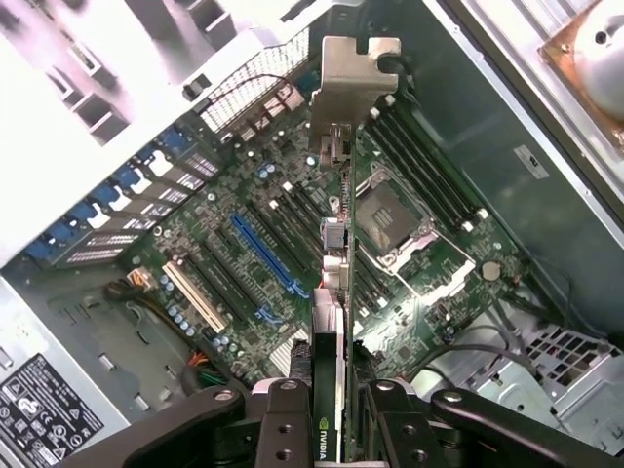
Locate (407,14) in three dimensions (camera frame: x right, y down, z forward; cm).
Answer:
(6.9, -16.2, 27.4)

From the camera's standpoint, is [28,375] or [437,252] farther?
[437,252]

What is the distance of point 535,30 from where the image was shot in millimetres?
430

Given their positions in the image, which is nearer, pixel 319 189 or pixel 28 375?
pixel 28 375

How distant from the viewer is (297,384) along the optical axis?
0.354ft

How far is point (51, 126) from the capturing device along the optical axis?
1.332 feet

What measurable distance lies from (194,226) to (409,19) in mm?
267

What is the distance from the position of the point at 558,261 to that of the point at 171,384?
14.28 inches

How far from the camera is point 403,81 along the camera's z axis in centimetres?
36.5

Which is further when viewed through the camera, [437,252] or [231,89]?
[437,252]

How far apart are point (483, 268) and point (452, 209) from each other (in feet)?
0.225

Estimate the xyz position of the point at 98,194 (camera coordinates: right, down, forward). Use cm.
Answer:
(-14.9, -3.1, 26.8)

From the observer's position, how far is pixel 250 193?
39.2 cm

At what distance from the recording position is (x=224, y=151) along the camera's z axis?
0.382 metres

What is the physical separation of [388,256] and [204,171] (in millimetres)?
198

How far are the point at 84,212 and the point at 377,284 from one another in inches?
10.51

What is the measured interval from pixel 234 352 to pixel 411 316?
7.32 inches

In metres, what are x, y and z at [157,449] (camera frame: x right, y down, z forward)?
(-0.032, 0.044, 0.078)

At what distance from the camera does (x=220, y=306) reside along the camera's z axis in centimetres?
38.6

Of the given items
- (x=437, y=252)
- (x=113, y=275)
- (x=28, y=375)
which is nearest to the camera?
(x=28, y=375)

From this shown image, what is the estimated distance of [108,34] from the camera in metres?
0.402

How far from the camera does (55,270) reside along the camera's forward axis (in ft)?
0.956

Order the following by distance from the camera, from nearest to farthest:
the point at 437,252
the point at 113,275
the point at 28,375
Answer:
the point at 28,375 → the point at 113,275 → the point at 437,252
